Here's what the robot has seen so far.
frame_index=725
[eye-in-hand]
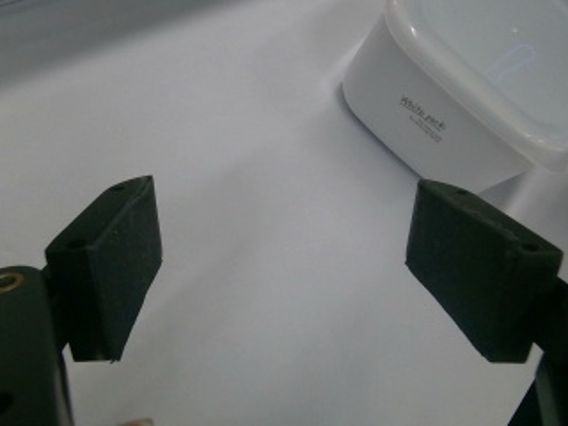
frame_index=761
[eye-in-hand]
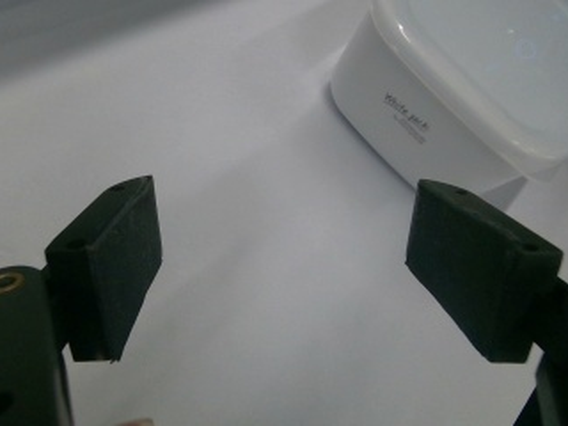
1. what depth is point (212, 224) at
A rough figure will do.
The camera is 0.17 m from point (212, 224).
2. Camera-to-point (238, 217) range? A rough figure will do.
The depth is 0.18 m.
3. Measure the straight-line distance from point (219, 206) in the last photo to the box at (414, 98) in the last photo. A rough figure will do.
0.10 m
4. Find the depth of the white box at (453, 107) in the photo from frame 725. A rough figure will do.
The depth is 0.18 m.
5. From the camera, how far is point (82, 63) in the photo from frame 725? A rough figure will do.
Estimated at 0.18 m.
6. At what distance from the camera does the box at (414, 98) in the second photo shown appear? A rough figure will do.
Roughly 0.18 m from the viewpoint.
